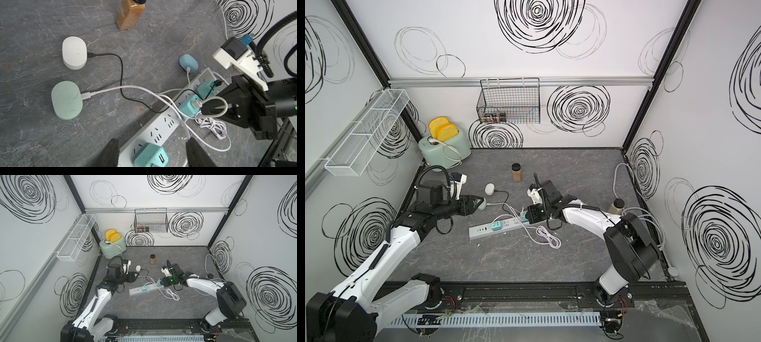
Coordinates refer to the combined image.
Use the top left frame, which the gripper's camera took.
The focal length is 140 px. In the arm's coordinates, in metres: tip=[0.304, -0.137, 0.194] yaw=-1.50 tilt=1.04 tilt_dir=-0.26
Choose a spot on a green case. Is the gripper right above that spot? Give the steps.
Green case: pixel (66, 100)
Going straight down, the gripper lands at: (99, 142)
Gap right in the image ≈ -0.064 m
Gap up in the image ≈ 0.056 m
Image right, in the arm's axes = (cos(yaw), sin(yaw)) = (cos(-1.50), sin(-1.50)) = (0.071, -0.997)
Image up, in the arm's axes = (-sin(yaw), cos(yaw)) = (0.997, 0.071)
Move = gap right · image right + gap up · image up = -0.064 · (0.071, -0.997) + 0.056 · (0.997, 0.071) = (0.051, 0.068) m
Goal = tip + move = (0.304, -0.137) + (0.051, 0.068) = (0.355, -0.069) m
Length of the move = √(0.051² + 0.068²) = 0.085 m
Lined up (within 0.02 m)? 0.085 ≥ 0.02, so no
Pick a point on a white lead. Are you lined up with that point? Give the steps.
White lead: pixel (227, 104)
Going straight down, the gripper lands at: (99, 142)
Gap right in the image ≈ 0.189 m
Gap up in the image ≈ 0.056 m
Image right, in the arm's axes = (cos(yaw), sin(yaw)) = (cos(-1.50), sin(-1.50)) = (0.071, -0.997)
Image up, in the arm's axes = (-sin(yaw), cos(yaw)) = (0.997, 0.071)
Move = gap right · image right + gap up · image up = 0.189 · (0.071, -0.997) + 0.056 · (0.997, 0.071) = (0.069, -0.184) m
Goal = tip + move = (0.304, -0.137) + (0.069, -0.184) = (0.373, -0.321) m
Length of the move = √(0.069² + (-0.184)²) = 0.197 m
Lined up (within 0.02 m)? 0.197 ≥ 0.02, so no
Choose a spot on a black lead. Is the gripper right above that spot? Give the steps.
Black lead: pixel (122, 76)
Going straight down, the gripper lands at: (99, 142)
Gap right in the image ≈ 0.028 m
Gap up in the image ≈ 0.122 m
Image right, in the arm's axes = (cos(yaw), sin(yaw)) = (cos(-1.50), sin(-1.50)) = (0.071, -0.997)
Image up, in the arm's axes = (-sin(yaw), cos(yaw)) = (0.997, 0.071)
Move = gap right · image right + gap up · image up = 0.028 · (0.071, -0.997) + 0.122 · (0.997, 0.071) = (0.124, -0.019) m
Goal = tip + move = (0.304, -0.137) + (0.124, -0.019) = (0.428, -0.156) m
Length of the move = √(0.124² + (-0.019)²) = 0.125 m
Lined up (within 0.02 m)? 0.125 ≥ 0.02, so no
